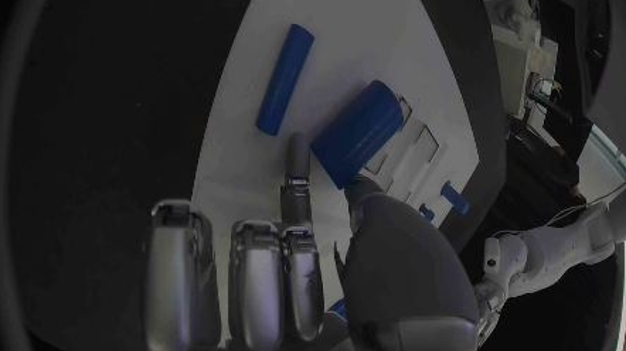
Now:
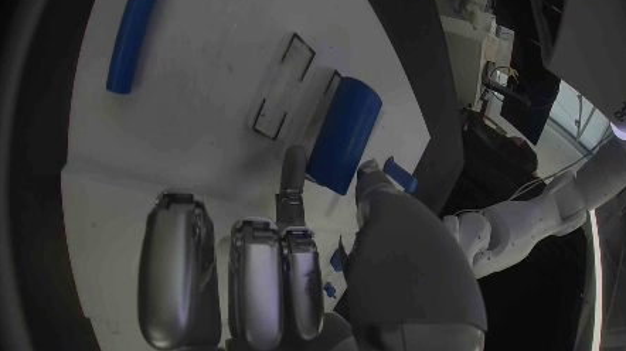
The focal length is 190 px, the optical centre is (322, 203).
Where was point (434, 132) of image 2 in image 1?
[483, 155]
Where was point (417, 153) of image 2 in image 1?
[466, 176]
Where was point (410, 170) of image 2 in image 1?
[459, 191]
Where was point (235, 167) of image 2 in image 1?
[341, 191]
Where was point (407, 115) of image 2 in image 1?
[463, 145]
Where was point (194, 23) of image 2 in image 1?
[325, 75]
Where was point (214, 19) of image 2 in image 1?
[341, 73]
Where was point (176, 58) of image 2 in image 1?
[309, 103]
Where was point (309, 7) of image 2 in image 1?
[406, 66]
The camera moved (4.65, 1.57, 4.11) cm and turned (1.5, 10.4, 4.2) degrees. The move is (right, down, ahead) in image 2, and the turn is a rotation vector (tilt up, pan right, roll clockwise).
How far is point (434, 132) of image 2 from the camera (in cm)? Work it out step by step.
Same point in image 1: (483, 155)
Lens distortion: too large to triangulate
Depth ≈ 28.9 cm
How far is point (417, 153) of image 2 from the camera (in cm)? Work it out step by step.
Same point in image 1: (466, 176)
Lens distortion: too large to triangulate
Depth ≈ 27.4 cm
